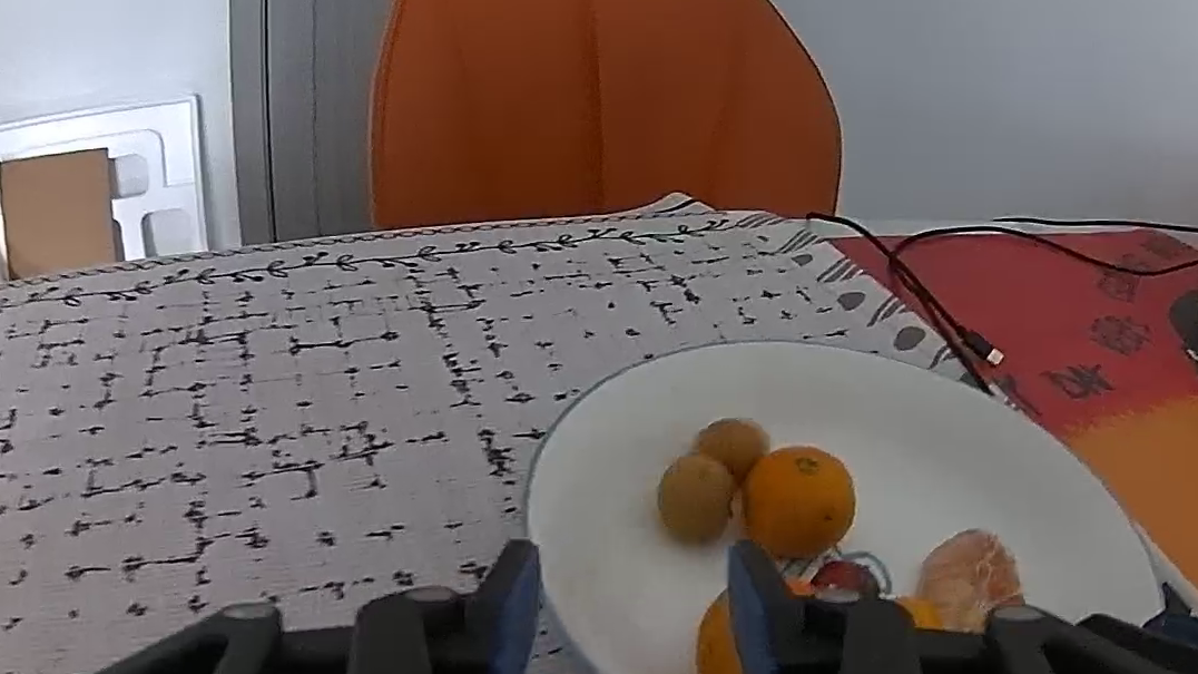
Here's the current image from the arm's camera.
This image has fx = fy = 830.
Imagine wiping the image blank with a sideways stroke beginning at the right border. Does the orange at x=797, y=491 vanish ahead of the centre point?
yes
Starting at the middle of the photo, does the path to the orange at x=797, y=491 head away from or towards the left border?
away from
